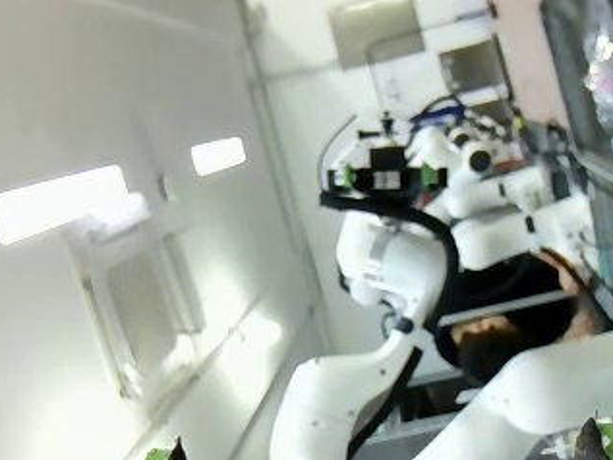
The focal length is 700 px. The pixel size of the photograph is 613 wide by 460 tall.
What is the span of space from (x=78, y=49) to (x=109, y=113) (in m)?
0.38

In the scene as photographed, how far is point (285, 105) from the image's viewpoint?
666.7 cm

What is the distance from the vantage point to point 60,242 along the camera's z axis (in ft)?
9.34

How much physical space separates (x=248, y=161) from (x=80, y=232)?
2769mm

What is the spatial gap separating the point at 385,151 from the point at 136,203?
9.412 ft

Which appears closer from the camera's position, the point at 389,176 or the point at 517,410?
the point at 517,410

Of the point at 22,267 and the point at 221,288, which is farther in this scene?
the point at 221,288

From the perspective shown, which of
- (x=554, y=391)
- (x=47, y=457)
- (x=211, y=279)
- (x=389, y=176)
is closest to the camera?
(x=554, y=391)

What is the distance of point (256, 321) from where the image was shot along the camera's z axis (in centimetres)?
486.8

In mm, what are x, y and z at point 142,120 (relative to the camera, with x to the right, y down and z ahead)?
(-944, -629, 3953)

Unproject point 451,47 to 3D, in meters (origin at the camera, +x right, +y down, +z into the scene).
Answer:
(1.328, -1.703, 6.311)

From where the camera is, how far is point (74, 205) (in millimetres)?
3020

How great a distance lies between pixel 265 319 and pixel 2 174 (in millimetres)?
2844

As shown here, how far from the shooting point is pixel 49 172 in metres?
2.89

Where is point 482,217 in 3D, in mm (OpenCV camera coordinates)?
(542, -41, 2135)

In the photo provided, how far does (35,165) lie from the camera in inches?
110.61

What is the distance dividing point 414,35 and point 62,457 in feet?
16.83

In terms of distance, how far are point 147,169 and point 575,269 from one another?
100.36 inches

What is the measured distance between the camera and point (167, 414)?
3341 millimetres

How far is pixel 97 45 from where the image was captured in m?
3.62

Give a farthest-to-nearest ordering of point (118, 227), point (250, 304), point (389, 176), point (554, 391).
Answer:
point (250, 304) → point (118, 227) → point (389, 176) → point (554, 391)

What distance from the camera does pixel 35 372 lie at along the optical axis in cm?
245.8

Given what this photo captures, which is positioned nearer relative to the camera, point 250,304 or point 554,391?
point 554,391
